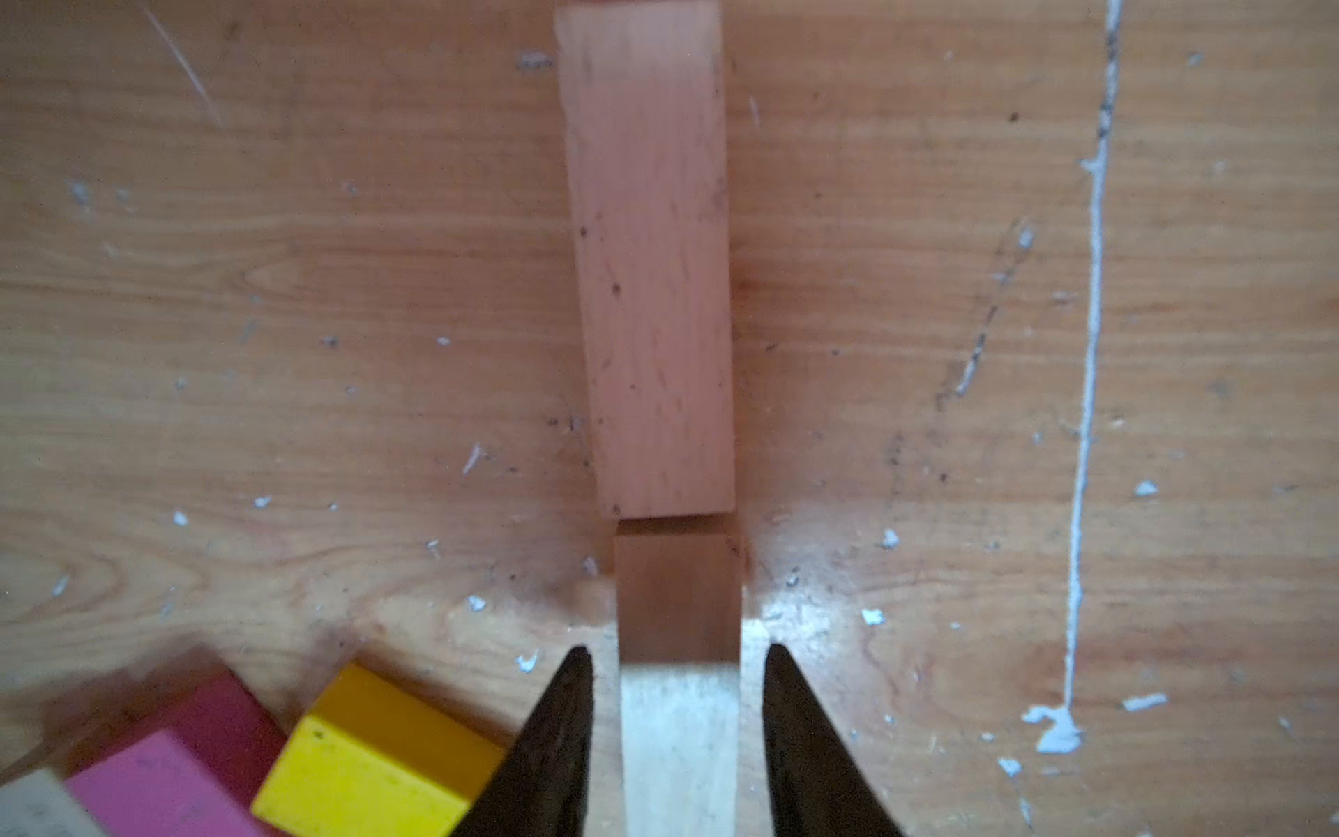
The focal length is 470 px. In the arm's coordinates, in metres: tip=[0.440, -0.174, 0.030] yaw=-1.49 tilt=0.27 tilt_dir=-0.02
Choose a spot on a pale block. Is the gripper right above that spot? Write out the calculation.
Pale block: pixel (676, 601)
Going straight down, the gripper lands at: (678, 669)
Error right in the picture ≈ 0.000 m
Error up in the picture ≈ 0.021 m
Picture right, in the arm's axes = (cos(yaw), sin(yaw)) = (cos(-1.49), sin(-1.49)) = (0.081, -0.997)
Picture up, in the arm's axes = (-sin(yaw), cos(yaw)) = (0.997, 0.081)
Move = error right * picture right + error up * picture up = 0.000 * (0.081, -0.997) + 0.021 * (0.997, 0.081) = (0.021, 0.002) m
Target = tip + move = (0.440, -0.174) + (0.021, 0.002) = (0.461, -0.172) m
Length of the move = sqrt(0.021^2 + 0.002^2) = 0.021 m
Lined up (within 0.02 m)? 0.021 >= 0.02, so no
